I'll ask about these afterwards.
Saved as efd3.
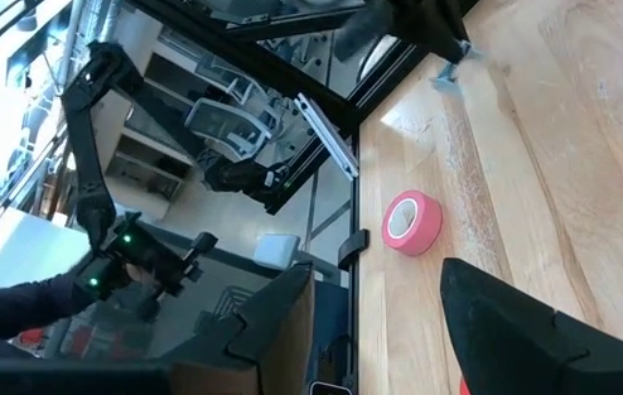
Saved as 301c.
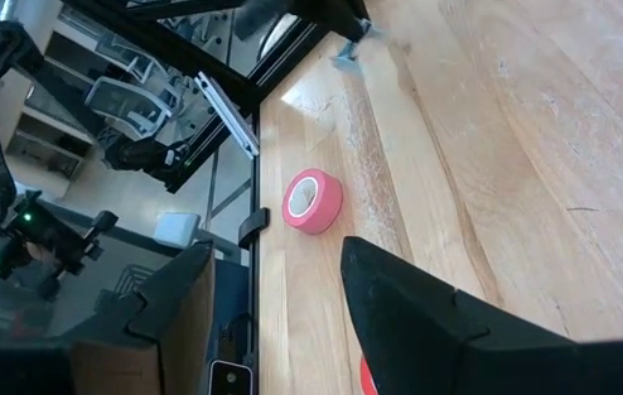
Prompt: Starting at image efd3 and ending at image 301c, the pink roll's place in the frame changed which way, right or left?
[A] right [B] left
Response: B

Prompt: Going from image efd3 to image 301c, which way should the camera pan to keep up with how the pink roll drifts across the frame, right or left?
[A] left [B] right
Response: A

